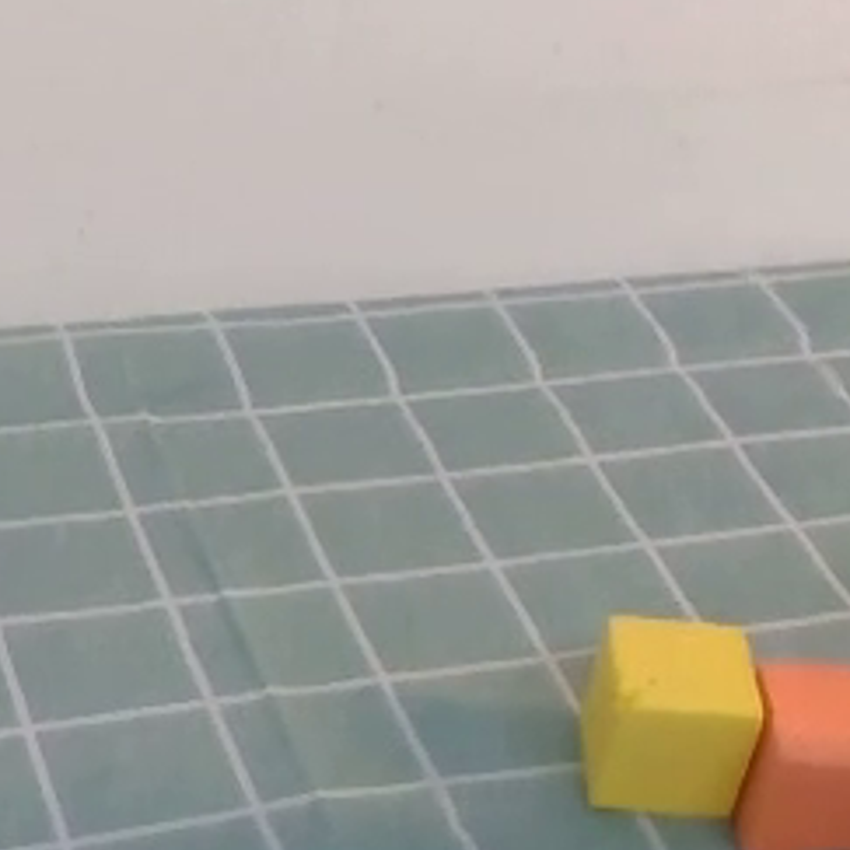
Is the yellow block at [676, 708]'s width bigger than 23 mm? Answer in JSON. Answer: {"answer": true}
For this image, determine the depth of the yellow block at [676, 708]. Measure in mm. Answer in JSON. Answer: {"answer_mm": 512}
